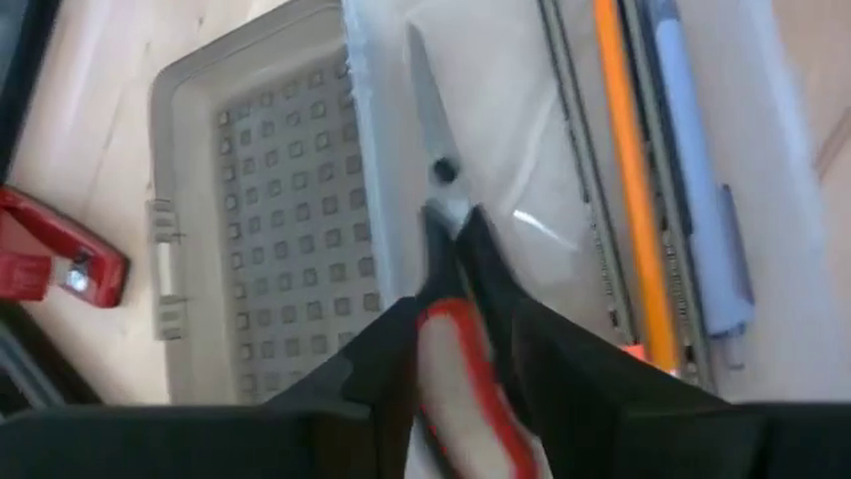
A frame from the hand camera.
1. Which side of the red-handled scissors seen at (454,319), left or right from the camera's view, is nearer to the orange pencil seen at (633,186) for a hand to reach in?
right
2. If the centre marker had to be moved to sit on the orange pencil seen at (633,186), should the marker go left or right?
right
